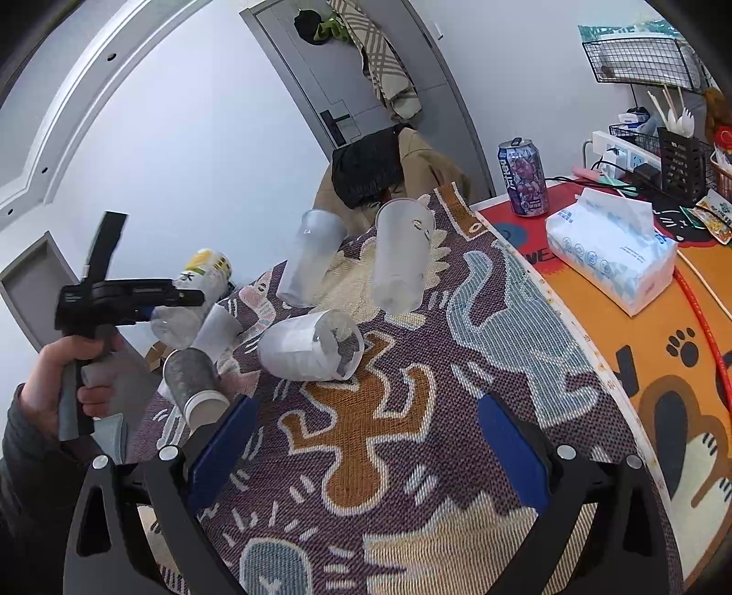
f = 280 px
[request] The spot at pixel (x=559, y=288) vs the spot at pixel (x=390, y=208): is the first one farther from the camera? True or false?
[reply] False
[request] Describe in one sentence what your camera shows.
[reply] Open gripper jaws with blue pads face a table covered in a patterned cloth, where several clear and cloudy containers lie or stand, while a person's hand holds a black device at the left.
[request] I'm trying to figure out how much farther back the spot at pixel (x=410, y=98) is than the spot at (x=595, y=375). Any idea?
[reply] 39.0 in
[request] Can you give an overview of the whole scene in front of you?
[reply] A table is covered with a dark purple cloth woven with animal-like figures, and several translucent containers are on it, with a hand holding a black device at the left. To the right, a colourful mat holds a purple can, a pack of tissues and a clutter of small items beside wire baskets. Behind the table are a chair draped with tan and black clothing, white walls and a grey door with things hanging on it.
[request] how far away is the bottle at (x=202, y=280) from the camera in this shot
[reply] 11.7 in
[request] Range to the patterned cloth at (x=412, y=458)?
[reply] 7.4 in
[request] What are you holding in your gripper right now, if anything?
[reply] Nothing; the jaws are open.
